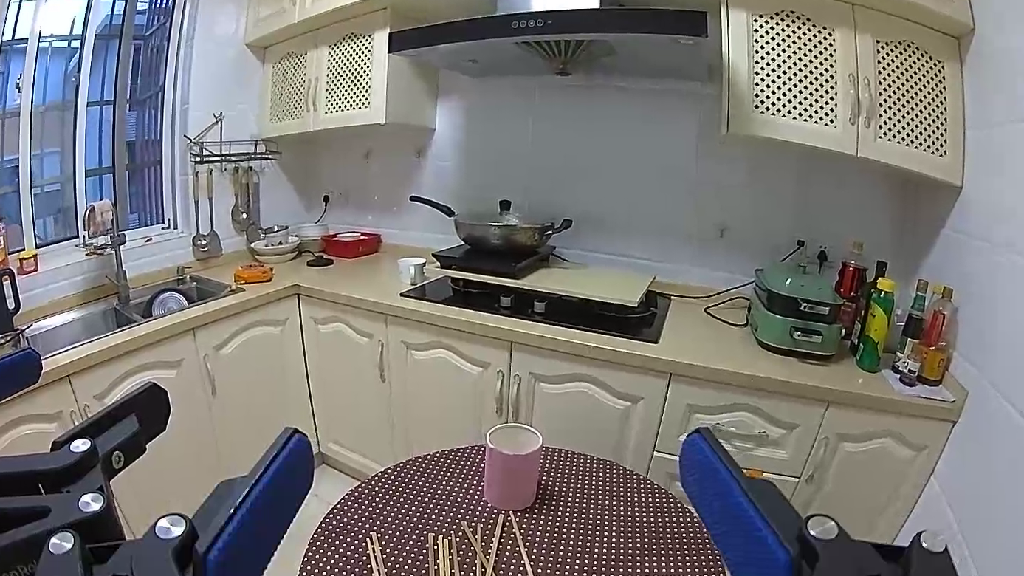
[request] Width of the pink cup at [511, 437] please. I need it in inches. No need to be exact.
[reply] 3
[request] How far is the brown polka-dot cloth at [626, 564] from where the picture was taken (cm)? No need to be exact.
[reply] 50
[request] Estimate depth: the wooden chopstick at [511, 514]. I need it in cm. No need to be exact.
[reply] 60
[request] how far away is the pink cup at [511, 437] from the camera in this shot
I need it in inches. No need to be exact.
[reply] 25
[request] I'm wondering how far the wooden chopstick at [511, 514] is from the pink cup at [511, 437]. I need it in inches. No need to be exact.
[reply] 4
